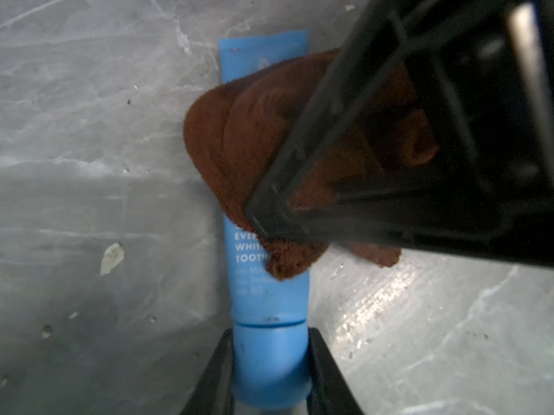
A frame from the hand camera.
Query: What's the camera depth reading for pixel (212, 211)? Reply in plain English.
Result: Pixel (212, 211) lies at roughly 10.8 cm from the camera.
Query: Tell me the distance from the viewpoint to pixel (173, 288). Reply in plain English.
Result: The depth of pixel (173, 288) is 10.1 cm.
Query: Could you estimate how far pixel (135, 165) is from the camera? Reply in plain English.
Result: The estimated depth of pixel (135, 165) from the camera is 11.0 cm.
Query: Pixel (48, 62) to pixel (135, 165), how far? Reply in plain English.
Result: Measured point to point, pixel (48, 62) and pixel (135, 165) are 7.1 cm apart.
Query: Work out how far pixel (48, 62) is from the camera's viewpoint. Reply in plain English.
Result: Looking through the camera, pixel (48, 62) is about 11.8 cm away.
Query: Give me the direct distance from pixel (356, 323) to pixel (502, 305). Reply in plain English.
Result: The distance of pixel (356, 323) from pixel (502, 305) is about 7.2 cm.
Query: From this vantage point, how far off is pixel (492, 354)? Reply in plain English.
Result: The depth at pixel (492, 354) is 10.4 cm.
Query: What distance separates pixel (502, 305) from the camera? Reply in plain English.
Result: The distance between the lens and pixel (502, 305) is 10.9 cm.
